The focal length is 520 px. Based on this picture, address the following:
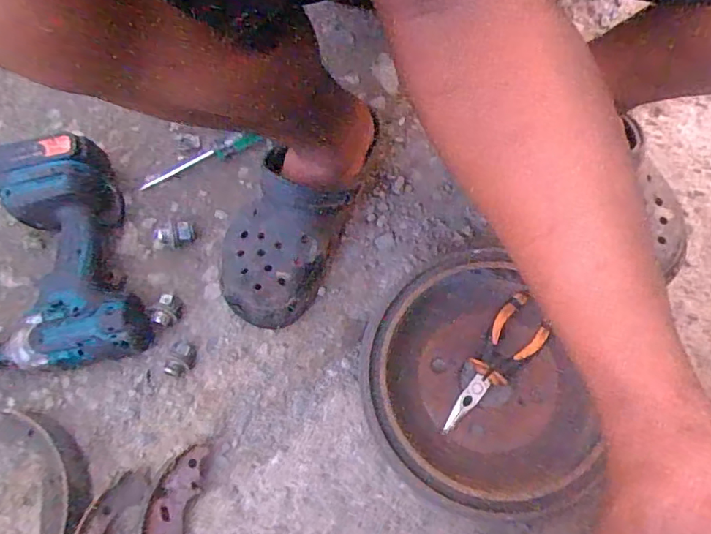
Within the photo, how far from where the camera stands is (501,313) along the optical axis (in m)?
0.51

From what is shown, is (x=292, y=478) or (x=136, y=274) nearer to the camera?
(x=292, y=478)

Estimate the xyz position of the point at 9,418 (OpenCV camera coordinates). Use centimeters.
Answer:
(-34.1, 15.0, 51.3)

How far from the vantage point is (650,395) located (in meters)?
0.20

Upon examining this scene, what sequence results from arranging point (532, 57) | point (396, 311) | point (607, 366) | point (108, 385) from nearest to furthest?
point (607, 366), point (532, 57), point (396, 311), point (108, 385)

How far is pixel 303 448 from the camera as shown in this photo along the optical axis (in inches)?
19.67

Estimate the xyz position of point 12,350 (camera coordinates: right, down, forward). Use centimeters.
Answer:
(-33.3, 8.2, 50.7)

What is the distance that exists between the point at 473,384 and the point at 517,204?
29.0cm

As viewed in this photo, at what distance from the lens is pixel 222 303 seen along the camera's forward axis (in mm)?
560

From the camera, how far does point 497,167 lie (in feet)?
0.83

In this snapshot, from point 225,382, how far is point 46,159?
0.29 metres

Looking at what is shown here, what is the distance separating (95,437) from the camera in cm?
51.1

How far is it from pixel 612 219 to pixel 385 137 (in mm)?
411

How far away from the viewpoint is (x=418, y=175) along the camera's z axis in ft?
1.98

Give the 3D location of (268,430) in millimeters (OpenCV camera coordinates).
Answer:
(-86, 162, 510)

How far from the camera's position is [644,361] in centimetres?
20.4

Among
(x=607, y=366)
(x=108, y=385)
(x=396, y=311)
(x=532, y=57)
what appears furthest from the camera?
(x=108, y=385)

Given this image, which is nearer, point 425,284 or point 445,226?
point 425,284

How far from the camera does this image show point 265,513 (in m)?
0.48

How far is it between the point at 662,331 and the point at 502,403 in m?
0.31

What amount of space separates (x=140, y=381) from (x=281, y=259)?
19.5 cm

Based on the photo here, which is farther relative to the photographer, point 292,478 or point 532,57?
point 292,478

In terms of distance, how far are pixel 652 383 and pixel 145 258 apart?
510 millimetres
